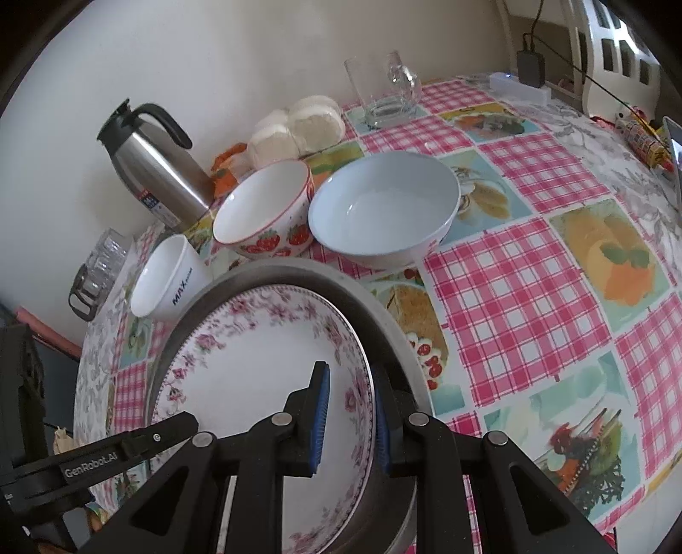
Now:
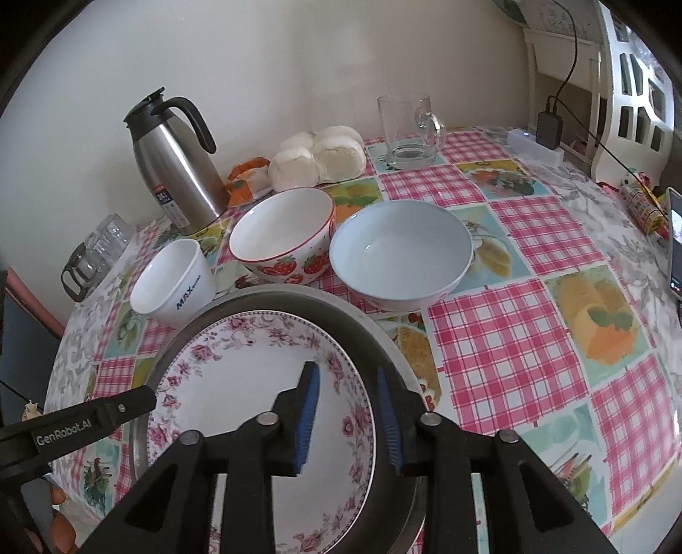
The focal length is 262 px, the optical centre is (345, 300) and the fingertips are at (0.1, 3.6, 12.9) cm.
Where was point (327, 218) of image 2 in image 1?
[303, 185]
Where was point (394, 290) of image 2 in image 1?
[384, 247]
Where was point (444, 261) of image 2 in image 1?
[430, 205]
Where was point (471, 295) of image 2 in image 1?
[469, 242]
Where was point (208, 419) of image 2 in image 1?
[217, 409]
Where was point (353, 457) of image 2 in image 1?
[356, 435]
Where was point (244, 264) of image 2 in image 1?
[229, 247]
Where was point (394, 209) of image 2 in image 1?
[373, 164]
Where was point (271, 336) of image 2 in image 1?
[271, 314]
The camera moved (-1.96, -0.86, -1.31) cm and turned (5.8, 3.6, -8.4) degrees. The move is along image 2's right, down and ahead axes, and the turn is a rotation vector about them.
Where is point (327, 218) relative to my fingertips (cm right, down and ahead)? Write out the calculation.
Match in image 1: (303, 185)
Lens distortion: small
With the camera's turn undone = (303, 185) rotated by (-5.8, -3.6, 8.4) degrees = (303, 208)
Disparity in x = 303 - 327 = -24 px
Pixels from centre = 303 - 345 = -42 px
Depth = (focal length * move right - pixels from centre * move ahead) / disparity = (262 * (-1.96) - (-42) * (-1.31)) / (-24) = (-513.52 - 55.02) / (-24) = -568.54 / (-24) = 23.7 cm
Right of the camera: about -1.7 cm
Down from the camera: about -7.7 cm
Offset = (right, down, depth) - fingertips = (-1.7, -7.7, 23.7) - (0.1, 3.6, 12.9) = (-1.8, -11.3, 10.8) cm
Between the fingers? no
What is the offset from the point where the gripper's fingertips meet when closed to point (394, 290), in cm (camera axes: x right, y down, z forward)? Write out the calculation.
Match in image 1: (384, 247)
Lens distortion: small
With the camera's turn undone = (384, 247) rotated by (-5.8, -3.6, 8.4) degrees = (372, 279)
Disparity in x = 372 - 394 = -22 px
Pixels from centre = 372 - 345 = 27 px
Depth = (focal length * move right - pixels from centre * move ahead) / disparity = (262 * (-1.96) - 27 * (-1.31)) / (-22) = (-513.52 - (-35.37)) / (-22) = -478.15 / (-22) = 21.7 cm
Right of the camera = (x - centre x) * depth / focal length = (394 - 345) * 21.7 / 262 = 4.1 cm
Down from the camera = (y - centre y) * depth / focal length = (290 - 300) * 21.7 / 262 = -0.8 cm
Offset = (right, down, depth) - fingertips = (4.1, -0.8, 21.7) - (0.1, 3.6, 12.9) = (4.0, -4.4, 8.8) cm
Between the fingers? no
